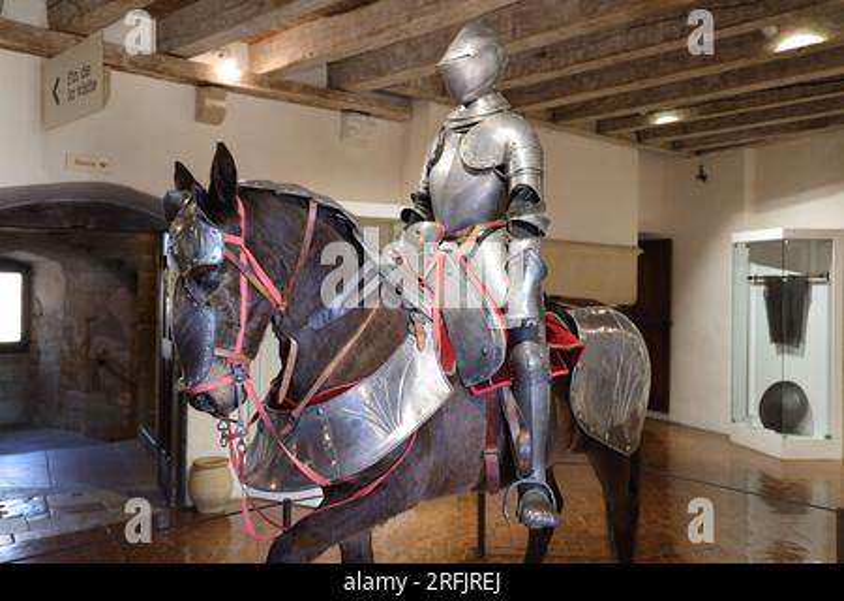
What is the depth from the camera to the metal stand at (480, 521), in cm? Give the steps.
Edge pixels: (480, 492), (480, 559)
True size parallel to the image plane ≈ 35.1 cm
Size in pixels = 559 - 492 = 67 px
Focal length ≈ 760 px
Depth = focal length * true size / size in pixels = 760 * 35.1 / 67 = 398.1 cm
